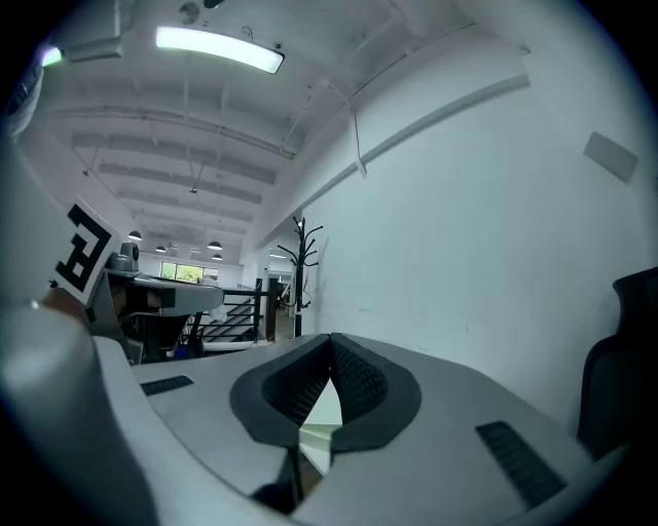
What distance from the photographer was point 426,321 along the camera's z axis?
633 millimetres

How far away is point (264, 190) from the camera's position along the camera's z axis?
163.34 inches

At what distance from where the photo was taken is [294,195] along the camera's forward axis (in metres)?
2.15

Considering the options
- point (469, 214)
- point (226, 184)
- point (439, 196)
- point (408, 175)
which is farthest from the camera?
point (226, 184)

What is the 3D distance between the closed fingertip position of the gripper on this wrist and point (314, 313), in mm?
1364

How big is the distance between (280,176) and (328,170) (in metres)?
2.24

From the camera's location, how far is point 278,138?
6.816 ft

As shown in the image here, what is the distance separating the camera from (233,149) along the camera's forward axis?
254.5 cm

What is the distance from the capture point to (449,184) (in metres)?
0.61

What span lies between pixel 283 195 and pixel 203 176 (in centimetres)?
281.1

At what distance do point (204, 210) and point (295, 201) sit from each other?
458.7cm

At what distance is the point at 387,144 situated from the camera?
92.6cm

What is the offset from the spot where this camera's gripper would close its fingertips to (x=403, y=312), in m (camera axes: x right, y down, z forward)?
(0.386, 0.226, 0.627)

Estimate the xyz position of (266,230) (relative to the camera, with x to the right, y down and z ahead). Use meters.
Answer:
(-1.381, -0.615, 3.269)

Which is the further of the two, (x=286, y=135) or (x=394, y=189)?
(x=286, y=135)

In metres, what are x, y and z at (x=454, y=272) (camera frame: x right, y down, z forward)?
(0.543, 0.062, 0.569)

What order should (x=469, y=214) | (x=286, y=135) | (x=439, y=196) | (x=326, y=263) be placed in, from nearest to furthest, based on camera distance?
(x=469, y=214), (x=439, y=196), (x=326, y=263), (x=286, y=135)

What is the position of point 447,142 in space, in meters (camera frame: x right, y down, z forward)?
(0.644, -0.635, 0.609)

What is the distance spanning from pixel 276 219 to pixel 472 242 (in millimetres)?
2830

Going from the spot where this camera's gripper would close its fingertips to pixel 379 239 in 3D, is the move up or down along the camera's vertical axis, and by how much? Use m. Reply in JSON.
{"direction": "up", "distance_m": 0.167}

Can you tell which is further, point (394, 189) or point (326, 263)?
point (326, 263)

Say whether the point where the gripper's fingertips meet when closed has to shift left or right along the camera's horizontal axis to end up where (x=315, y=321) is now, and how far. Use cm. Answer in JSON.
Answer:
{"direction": "left", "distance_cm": 12.4}

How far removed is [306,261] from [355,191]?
0.85 meters

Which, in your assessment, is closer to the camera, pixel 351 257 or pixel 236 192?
pixel 351 257

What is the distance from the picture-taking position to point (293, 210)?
6.788 ft

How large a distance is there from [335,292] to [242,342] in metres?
2.17

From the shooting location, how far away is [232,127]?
1.74m
